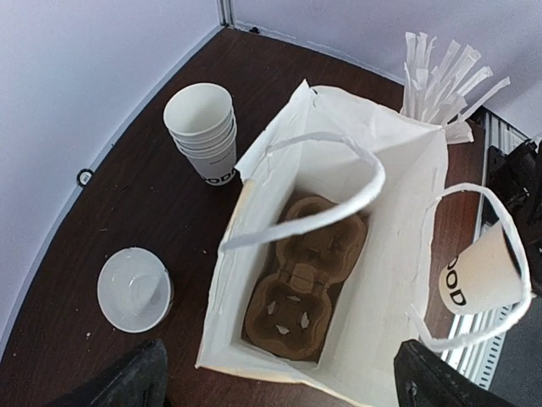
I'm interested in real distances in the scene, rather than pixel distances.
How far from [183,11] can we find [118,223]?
1.605 feet

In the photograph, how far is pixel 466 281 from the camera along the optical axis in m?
0.22

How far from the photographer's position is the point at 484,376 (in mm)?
344

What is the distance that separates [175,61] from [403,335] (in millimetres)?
699

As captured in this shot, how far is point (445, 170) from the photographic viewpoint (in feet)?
0.58

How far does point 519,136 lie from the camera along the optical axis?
20.95 inches

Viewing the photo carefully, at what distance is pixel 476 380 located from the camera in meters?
0.34

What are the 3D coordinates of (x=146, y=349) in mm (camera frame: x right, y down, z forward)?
(-45, 47, 83)

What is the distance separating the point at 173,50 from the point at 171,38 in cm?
3.2

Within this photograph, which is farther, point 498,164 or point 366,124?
point 498,164

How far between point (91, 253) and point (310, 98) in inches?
17.29

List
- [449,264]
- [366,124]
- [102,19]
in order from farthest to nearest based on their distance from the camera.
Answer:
1. [102,19]
2. [449,264]
3. [366,124]

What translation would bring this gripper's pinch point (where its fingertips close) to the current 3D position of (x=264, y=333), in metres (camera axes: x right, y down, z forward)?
(-0.021, 0.116, 0.281)

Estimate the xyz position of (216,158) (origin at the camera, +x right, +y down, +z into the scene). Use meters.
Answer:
(-0.084, -0.072, 0.376)

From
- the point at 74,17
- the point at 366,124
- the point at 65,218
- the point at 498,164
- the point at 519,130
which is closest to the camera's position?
the point at 366,124

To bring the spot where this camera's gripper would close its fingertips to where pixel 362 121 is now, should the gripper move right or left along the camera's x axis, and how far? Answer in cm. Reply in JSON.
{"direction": "right", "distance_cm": 6.6}

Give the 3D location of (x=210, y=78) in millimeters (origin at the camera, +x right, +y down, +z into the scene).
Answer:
(-148, -290, 562)

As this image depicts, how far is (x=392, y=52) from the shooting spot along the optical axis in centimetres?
56.5

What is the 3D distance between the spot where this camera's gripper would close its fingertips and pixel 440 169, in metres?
0.17

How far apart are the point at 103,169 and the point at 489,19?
32.29 inches

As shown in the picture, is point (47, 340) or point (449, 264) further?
point (47, 340)

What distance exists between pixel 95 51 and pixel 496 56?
79.3 cm

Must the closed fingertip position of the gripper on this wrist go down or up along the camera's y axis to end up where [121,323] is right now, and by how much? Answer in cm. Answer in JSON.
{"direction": "down", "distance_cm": 10.0}

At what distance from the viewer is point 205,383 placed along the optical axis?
0.35 meters

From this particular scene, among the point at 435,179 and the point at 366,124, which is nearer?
the point at 435,179

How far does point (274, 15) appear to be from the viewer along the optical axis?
24.11 inches

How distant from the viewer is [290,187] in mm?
347
